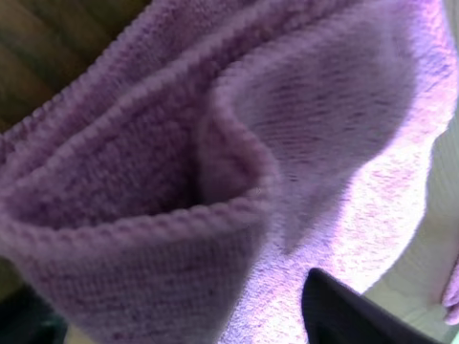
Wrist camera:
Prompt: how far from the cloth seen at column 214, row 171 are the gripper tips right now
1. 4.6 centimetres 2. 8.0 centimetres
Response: 1. 4.6 centimetres

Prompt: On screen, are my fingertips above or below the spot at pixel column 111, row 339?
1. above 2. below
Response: 1. above

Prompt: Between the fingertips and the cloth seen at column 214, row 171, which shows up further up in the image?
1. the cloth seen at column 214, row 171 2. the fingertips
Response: 1. the cloth seen at column 214, row 171

